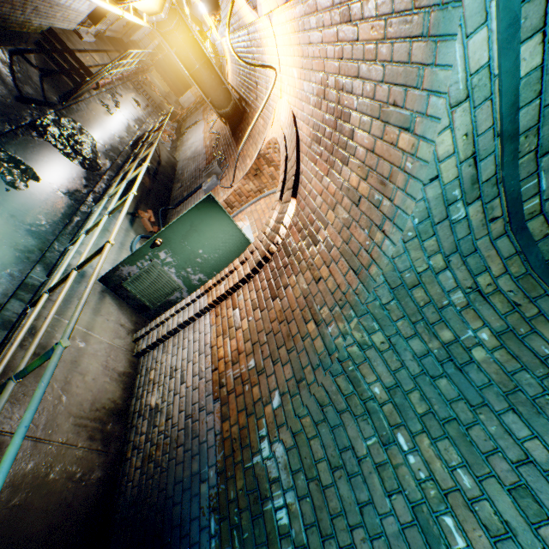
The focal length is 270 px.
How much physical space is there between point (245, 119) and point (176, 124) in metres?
12.4

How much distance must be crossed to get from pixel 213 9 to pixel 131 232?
3805 mm

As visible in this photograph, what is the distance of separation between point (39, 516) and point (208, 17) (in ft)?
16.8

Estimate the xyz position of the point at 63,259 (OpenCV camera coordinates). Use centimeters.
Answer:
(-282, -20, 368)

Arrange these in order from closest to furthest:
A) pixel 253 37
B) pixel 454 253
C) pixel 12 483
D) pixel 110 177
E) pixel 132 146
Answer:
pixel 454 253 < pixel 12 483 < pixel 253 37 < pixel 110 177 < pixel 132 146

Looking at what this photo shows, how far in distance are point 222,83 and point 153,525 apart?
6720 mm

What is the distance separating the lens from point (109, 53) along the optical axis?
1083cm

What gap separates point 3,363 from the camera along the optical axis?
2271 millimetres

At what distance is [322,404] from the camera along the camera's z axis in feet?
6.43

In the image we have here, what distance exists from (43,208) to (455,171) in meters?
6.48

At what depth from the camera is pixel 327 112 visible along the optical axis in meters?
2.34

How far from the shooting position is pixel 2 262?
3.97m

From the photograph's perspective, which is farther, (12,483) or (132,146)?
(132,146)

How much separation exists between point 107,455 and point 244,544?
1.82 m

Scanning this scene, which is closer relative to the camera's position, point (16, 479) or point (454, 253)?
point (454, 253)

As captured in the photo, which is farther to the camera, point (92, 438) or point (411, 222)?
point (92, 438)

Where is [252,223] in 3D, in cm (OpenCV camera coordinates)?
(-36, -84, 452)

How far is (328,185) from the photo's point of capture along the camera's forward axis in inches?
96.0

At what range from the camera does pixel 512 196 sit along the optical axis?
58.6 inches

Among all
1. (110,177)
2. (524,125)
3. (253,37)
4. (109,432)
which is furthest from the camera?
(110,177)

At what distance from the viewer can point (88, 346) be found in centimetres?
330

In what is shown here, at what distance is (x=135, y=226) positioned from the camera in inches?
220

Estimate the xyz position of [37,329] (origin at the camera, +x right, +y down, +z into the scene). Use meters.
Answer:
(-2.51, 0.59, 2.90)
